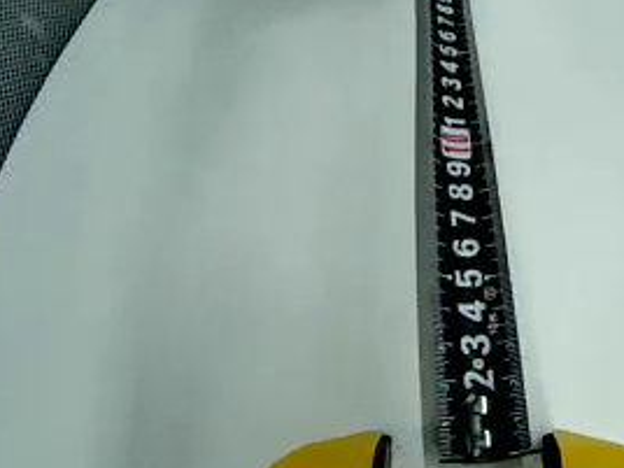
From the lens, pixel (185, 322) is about 16.6 cm away.
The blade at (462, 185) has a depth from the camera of 15.2 cm.
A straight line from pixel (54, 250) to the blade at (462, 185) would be 17.1 cm long.
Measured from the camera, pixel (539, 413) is 12.5 cm away.
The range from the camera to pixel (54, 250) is 19.6 cm.
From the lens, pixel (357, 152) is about 18.2 cm away.
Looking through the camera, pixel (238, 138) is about 19.9 cm away.
